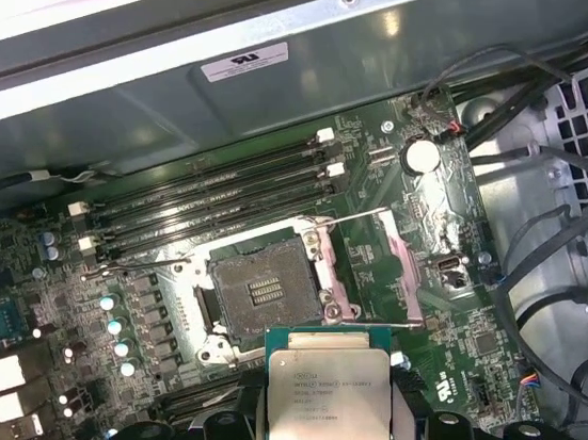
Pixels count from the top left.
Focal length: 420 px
Q1. Need the farther of the point at [340, 279] and the cpu at pixel [329, 402] from the camera.
A1. point at [340, 279]

Q2. Tell me which of the black socket at pixel [264, 290] and the point at [277, 394] is more distant from the lens.
A2. black socket at pixel [264, 290]

Q3. Camera-to-point at [260, 131] range, in centimetres? Leave out the unit.
A3. 25.5

Q4. Range to the point at [58, 99], in centimetres? Leave out the unit.
A4. 11.2

Q5. depth of the point at [22, 338] relative to the point at [210, 56], how much more
Report lengths in centimetres. Leave out the unit.
A5. 14.6

Q6. Now find how far the point at [340, 279] is from the black socket at pixel [264, 290]. Report lengths in centimetres. Leave out the unit.
A6. 4.8

